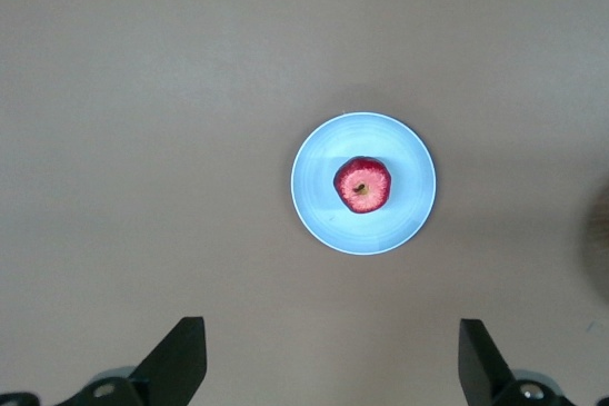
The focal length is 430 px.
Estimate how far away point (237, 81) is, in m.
0.60
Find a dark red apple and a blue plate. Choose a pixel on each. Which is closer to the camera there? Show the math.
Dark red apple: at (361, 181), depth ≈ 53.0 cm
Blue plate: at (347, 137), depth ≈ 59.9 cm
Compare the depths: 53.0 < 59.9
Answer: dark red apple
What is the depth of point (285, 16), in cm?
58.1
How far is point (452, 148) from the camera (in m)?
0.61
